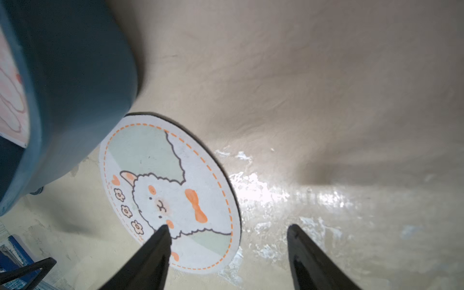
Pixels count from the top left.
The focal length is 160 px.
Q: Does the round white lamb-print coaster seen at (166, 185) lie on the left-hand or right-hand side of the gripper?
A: left
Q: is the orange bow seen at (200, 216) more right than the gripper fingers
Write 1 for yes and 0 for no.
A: 0
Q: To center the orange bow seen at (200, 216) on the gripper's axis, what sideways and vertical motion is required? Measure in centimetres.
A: left: 3.0 and down: 4.7
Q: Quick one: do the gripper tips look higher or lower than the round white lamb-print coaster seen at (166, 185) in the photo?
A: lower
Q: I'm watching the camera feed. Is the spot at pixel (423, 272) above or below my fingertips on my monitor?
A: below
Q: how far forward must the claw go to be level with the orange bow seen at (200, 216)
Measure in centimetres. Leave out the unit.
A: 5.4
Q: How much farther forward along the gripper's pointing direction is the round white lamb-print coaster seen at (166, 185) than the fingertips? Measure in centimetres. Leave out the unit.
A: 7.0
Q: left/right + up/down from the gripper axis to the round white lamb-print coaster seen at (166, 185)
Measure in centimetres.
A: left: 6.6 and down: 2.4
